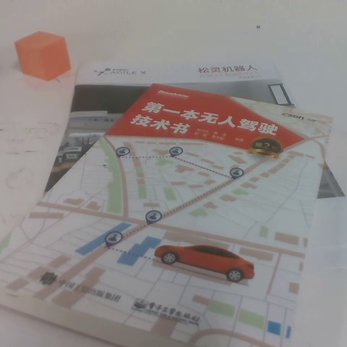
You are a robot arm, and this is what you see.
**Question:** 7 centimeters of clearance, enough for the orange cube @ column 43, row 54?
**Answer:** Yes.

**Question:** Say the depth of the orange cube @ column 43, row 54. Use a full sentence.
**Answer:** Relative to the camera, the orange cube @ column 43, row 54 sits at a depth of 45 centimeters.

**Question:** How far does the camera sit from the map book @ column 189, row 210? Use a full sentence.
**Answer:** The scene depth at the map book @ column 189, row 210 is 30 centimeters.

